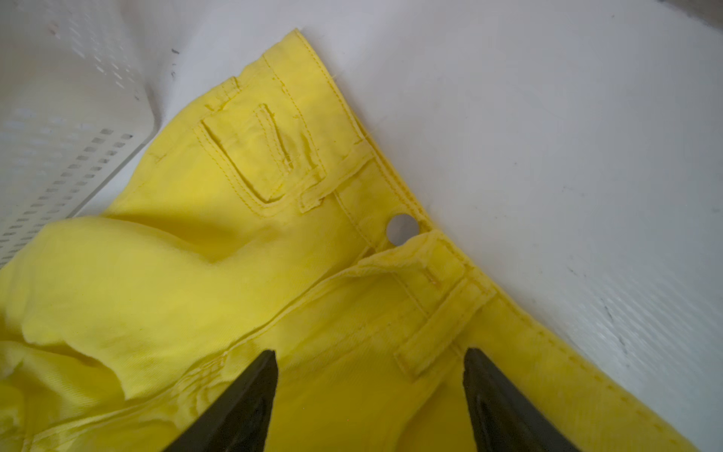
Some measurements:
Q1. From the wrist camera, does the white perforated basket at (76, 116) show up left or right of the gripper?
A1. left

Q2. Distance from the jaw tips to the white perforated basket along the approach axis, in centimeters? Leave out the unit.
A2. 12.0

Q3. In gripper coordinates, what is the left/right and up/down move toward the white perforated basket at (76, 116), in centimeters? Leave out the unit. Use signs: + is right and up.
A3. (-19.9, 7.1)

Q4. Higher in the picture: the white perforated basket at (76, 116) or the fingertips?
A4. the white perforated basket at (76, 116)

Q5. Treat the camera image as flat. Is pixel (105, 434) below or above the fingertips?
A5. below

